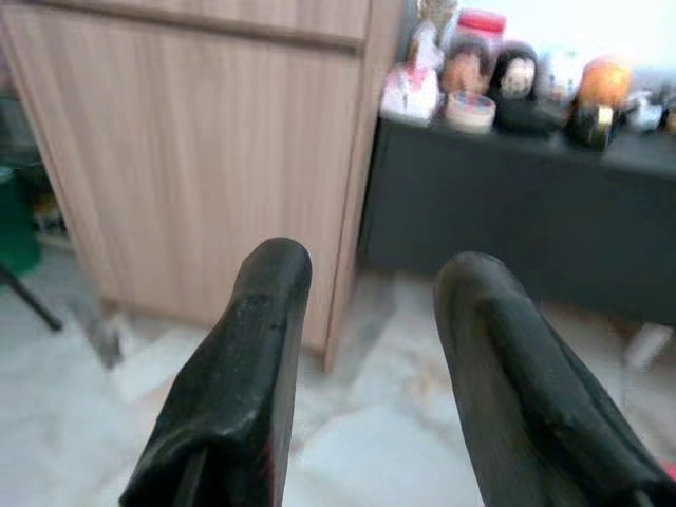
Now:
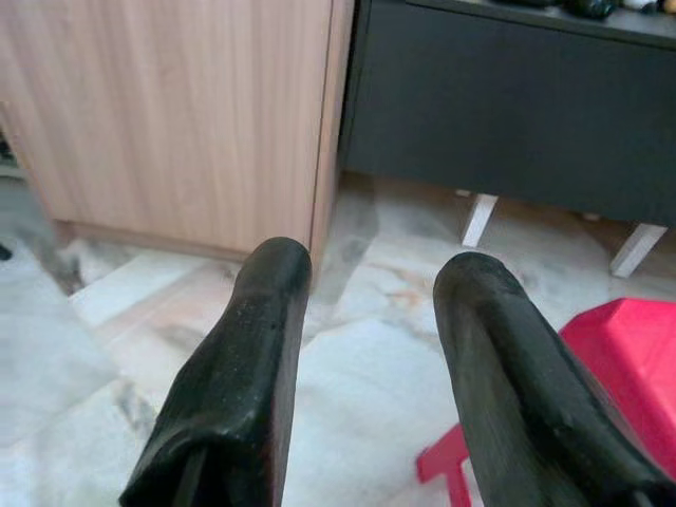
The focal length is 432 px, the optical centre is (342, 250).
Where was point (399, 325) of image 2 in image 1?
[410, 413]
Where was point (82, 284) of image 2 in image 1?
[121, 358]
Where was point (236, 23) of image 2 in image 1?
[270, 160]
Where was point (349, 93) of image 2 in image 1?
[369, 200]
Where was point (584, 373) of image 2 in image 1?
on the gripper
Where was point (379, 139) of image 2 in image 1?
[396, 239]
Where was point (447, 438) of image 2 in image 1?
out of view
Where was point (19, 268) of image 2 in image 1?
[68, 341]
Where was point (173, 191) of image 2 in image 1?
[207, 283]
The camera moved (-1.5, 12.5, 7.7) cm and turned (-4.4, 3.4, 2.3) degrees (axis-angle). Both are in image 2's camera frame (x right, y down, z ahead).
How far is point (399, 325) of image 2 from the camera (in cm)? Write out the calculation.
In image 1: (410, 413)
Lens distortion: small
Without the rotation = (410, 413) rotated by (4.4, -3.4, -2.3) degrees = (388, 373)
Disparity in y = 373 - 325 = 48 px
Pixels from centre = 373 - 250 = 123 px
Depth = (focal length × move down - pixels from centre × move ahead) / disparity = (432 × 12.5 - 123 × 7.7) / 48 = (5400 - 947.1) / 48 = 4452.9 / 48 = 92.8 cm
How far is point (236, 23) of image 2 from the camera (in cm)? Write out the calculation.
In image 1: (270, 160)
Lens distortion: small
Without the rotation = (270, 160) rotated by (4.4, -3.4, -2.3) degrees = (237, 127)
Disparity in y = 127 - 23 = 104 px
Pixels from centre = 127 - 250 = -123 px
Depth = (focal length × move down - pixels from centre × move ahead) / disparity = (432 × 12.5 - (-123) × 7.7) / 104 = (5400 - (-947.1)) / 104 = 6347.1 / 104 = 61.0 cm
